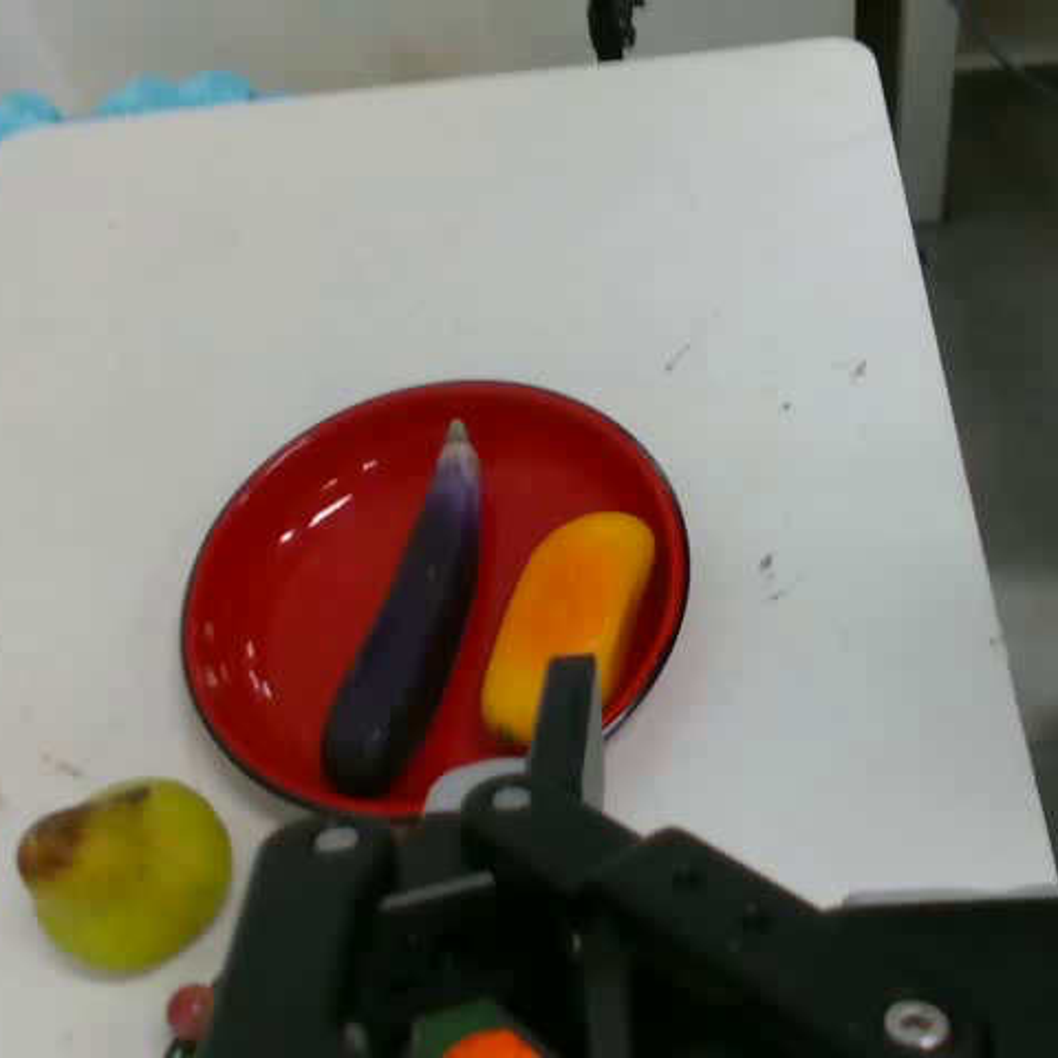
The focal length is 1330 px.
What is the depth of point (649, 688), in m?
0.589
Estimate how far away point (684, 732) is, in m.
0.611
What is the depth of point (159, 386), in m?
0.768
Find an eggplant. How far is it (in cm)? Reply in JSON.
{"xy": [391, 693], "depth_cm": 59.5}
